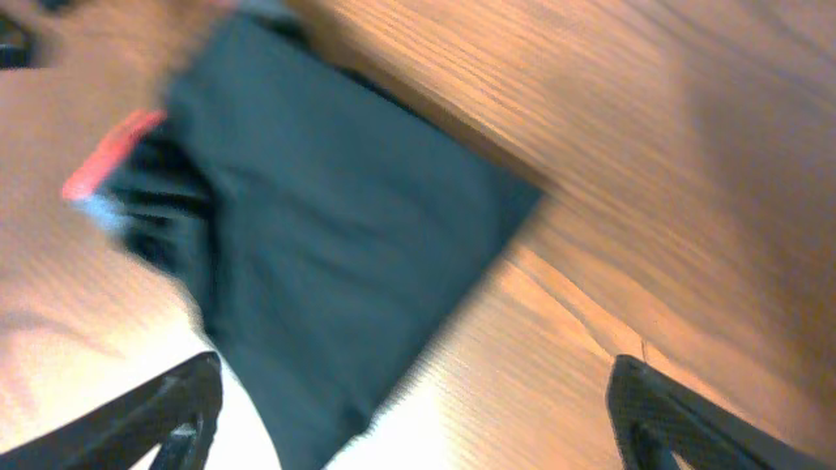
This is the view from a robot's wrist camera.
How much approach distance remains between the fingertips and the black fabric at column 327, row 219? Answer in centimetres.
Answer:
15.3
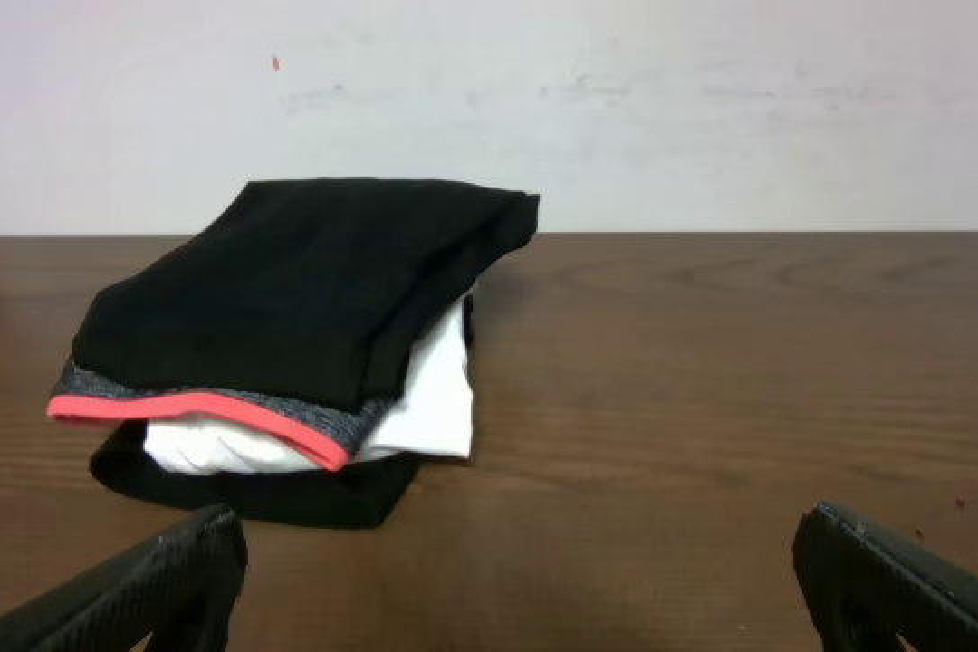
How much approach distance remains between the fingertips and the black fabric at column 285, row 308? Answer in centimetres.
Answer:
19.7
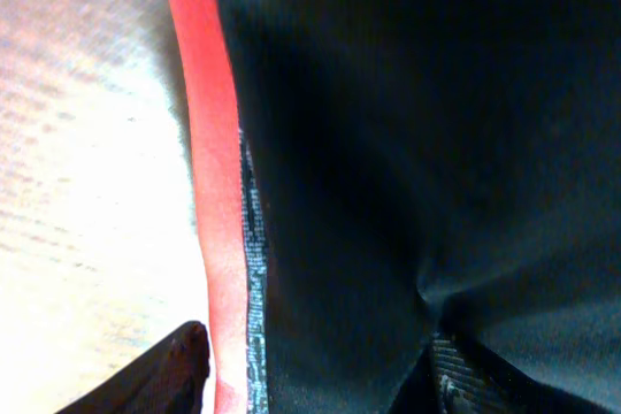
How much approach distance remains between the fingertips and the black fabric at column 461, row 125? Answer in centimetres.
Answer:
1.3
